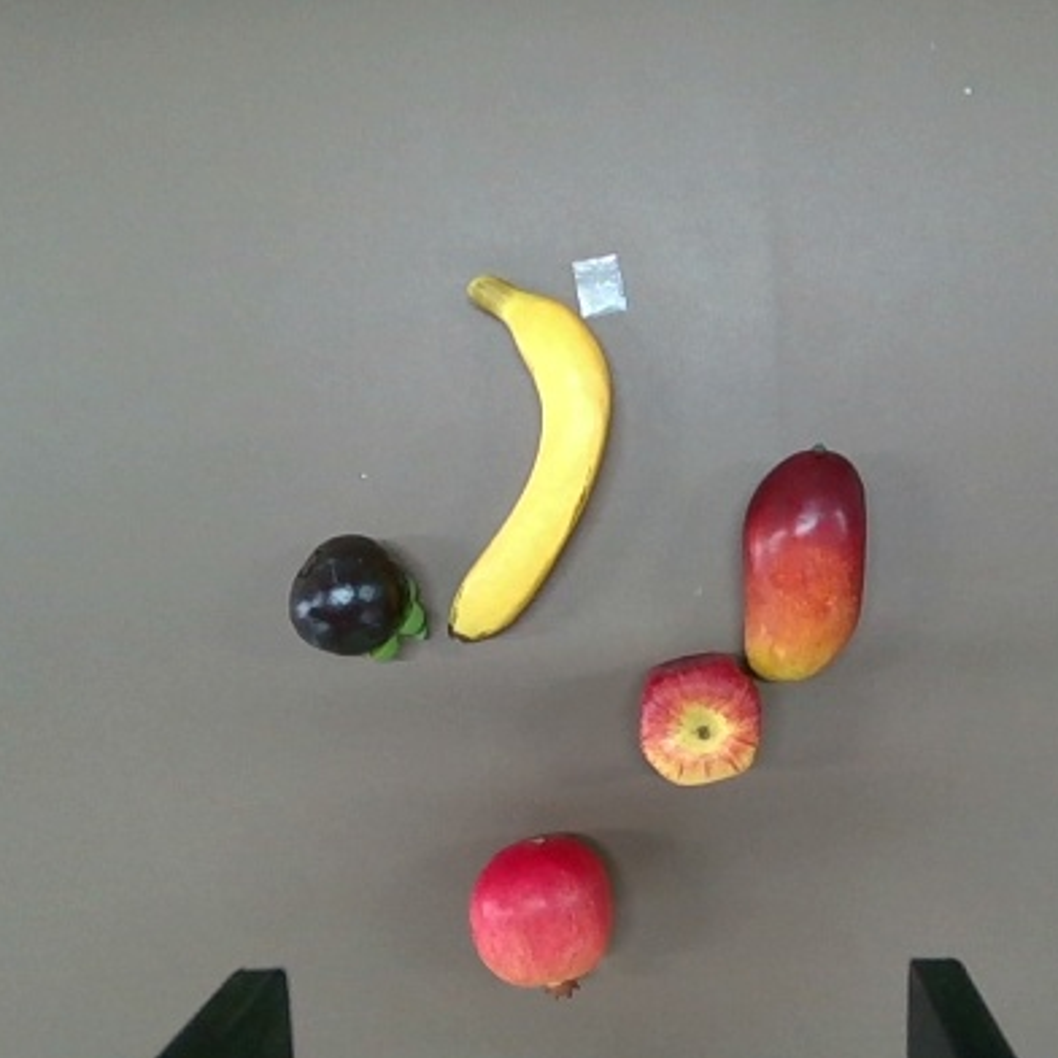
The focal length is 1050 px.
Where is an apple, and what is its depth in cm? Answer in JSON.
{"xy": [697, 700], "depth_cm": 52.9}
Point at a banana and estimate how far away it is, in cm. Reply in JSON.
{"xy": [560, 349], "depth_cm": 53.1}
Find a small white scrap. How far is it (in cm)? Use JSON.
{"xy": [600, 290], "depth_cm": 55.3}
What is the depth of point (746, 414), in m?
0.563
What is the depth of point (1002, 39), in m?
0.531
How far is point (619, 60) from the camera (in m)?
0.535
